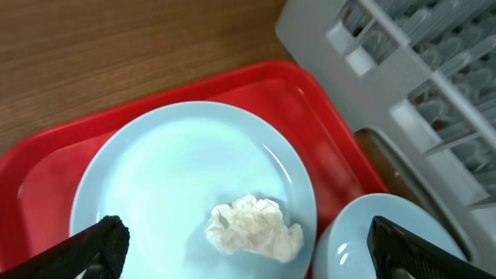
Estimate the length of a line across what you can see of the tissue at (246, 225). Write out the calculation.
True size: about 7.8 cm
Edges: (209, 219), (302, 234)
Size in pixels = sqrt((302 - 209)^2 + (234 - 219)^2) = 94 px
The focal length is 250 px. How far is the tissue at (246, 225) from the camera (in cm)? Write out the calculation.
Depth = focal length * true size / size in pixels = 250 * 7.8 / 94 = 20.7 cm
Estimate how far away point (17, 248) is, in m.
0.17
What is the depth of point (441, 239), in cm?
19.7
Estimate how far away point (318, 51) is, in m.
0.26
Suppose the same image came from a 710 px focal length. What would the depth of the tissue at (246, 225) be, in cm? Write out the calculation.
Depth = focal length * true size / size in pixels = 710 * 7.8 / 94 = 58.9 cm
